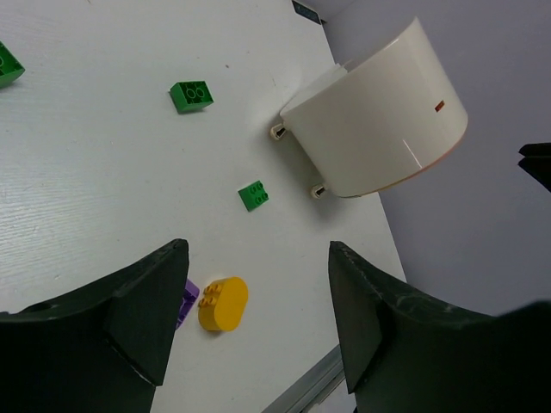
Reading the photo as a north-up map, which of the green brick at (190, 95) or the purple lego at (192, 290) would you reach first when walking in from its northern edge?
the green brick

Would the centre of the photo get closer to the green brick at (190, 95) if the green brick at (190, 95) were nudged slightly leftward?
no

Viewing the camera frame through a mirror by mistake, on which side of the gripper would the purple lego at (192, 290) seem to be, right or left?
right

If the photo were flipped upside down, which of the purple lego at (192, 290) or the green brick at (190, 95) would end up nearer the top edge?
the purple lego

Would the green brick at (190, 95) survive a crop that discards everything to the right of the gripper?
yes

